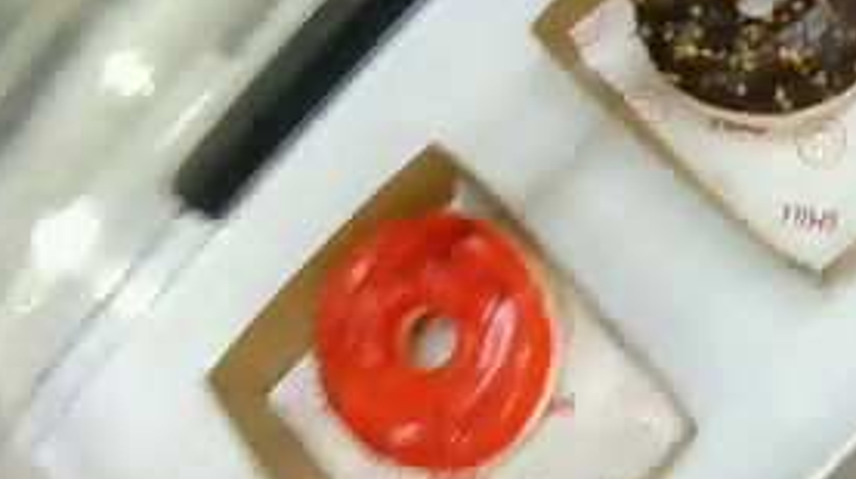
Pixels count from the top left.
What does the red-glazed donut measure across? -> 8.2 centimetres
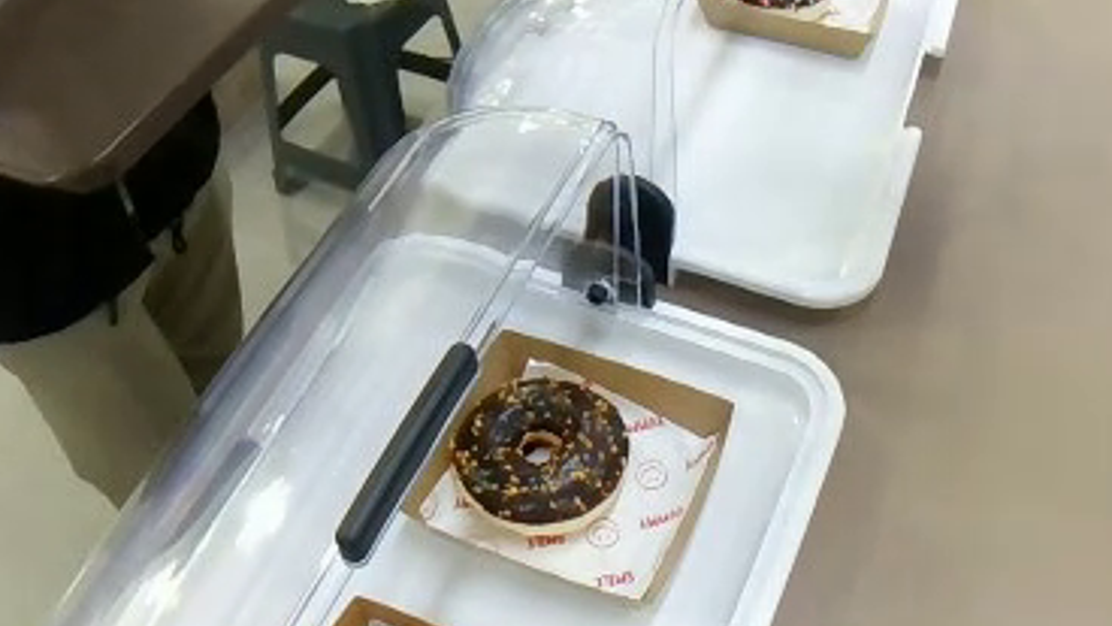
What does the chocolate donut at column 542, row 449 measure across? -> 9.6 centimetres
